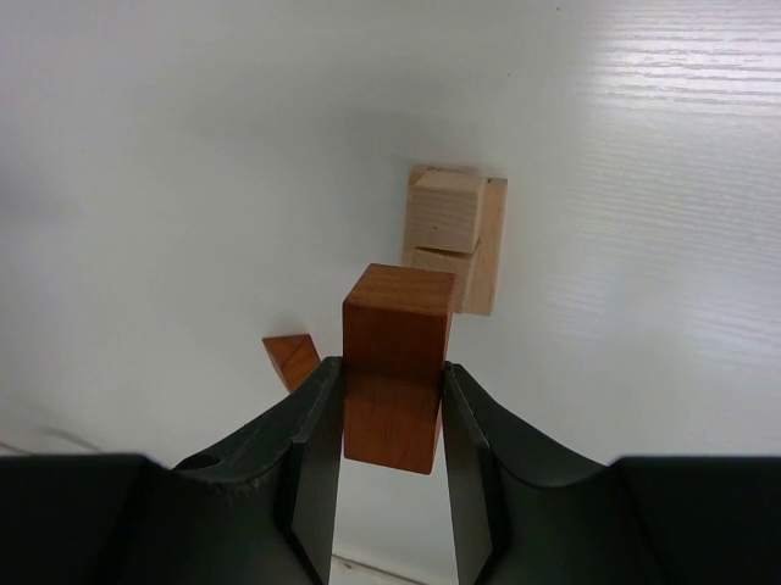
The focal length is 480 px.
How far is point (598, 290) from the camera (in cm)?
25.9
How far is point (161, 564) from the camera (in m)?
0.041
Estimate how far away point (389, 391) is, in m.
0.142
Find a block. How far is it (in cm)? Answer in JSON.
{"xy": [397, 310], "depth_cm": 12.9}
